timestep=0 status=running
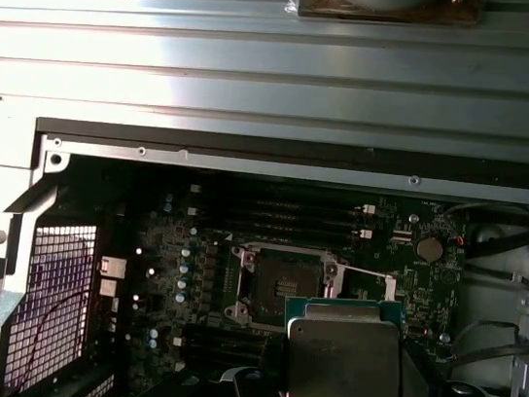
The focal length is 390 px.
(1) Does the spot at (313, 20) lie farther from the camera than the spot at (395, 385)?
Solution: Yes
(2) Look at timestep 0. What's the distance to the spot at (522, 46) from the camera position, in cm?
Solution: 33.9 cm
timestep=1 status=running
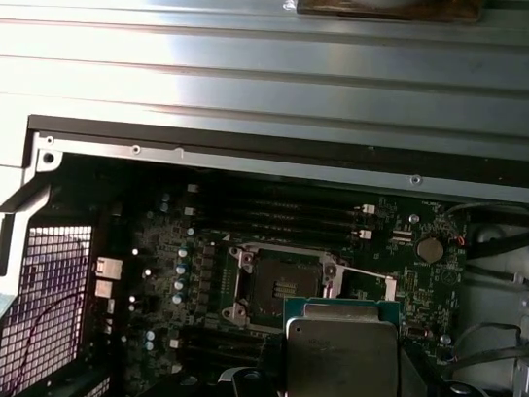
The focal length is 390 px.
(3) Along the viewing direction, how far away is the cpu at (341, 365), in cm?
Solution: 14.1 cm
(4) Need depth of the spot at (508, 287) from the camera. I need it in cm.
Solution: 32.4 cm
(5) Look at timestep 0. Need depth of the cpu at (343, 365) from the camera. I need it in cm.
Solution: 14.1 cm
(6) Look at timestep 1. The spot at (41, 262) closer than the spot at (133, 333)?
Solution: Yes
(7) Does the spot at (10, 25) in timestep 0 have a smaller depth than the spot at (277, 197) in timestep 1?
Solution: No
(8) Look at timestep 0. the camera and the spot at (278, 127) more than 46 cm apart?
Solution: No
